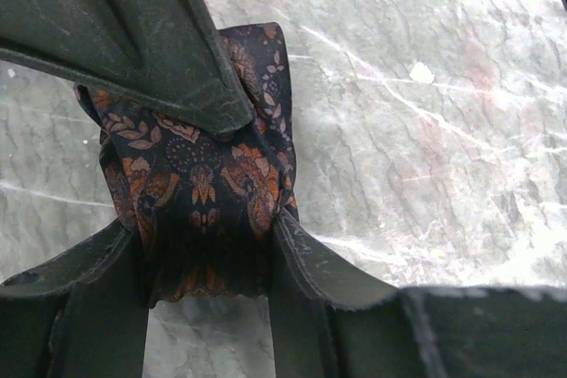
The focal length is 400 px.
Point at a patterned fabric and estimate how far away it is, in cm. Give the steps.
Location: (201, 186)
Edge pixels: (115, 205), (293, 144)
Apparent size = √((293 − 115)² + (205 − 144)²) = 188 px
Physical size ≈ 5.8 cm
Distance from the camera = focal length × physical size / apparent size = 400 × 5.8 / 188 = 12.3 cm
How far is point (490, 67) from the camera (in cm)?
17.4
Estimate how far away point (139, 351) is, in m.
0.115
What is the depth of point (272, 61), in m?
0.123
